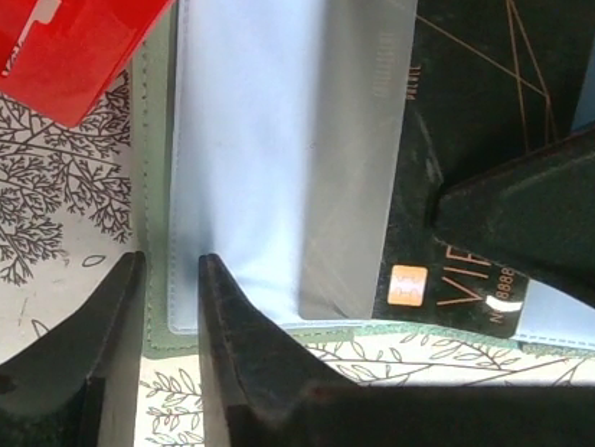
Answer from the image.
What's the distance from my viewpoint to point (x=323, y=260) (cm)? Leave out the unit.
16.1

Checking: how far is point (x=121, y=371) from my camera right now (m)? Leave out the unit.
0.084

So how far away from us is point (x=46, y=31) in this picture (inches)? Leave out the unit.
3.4

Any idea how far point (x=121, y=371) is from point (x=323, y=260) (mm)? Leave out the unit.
83

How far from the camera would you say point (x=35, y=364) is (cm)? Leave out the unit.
7.8

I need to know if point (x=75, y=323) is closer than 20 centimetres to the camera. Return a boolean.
true

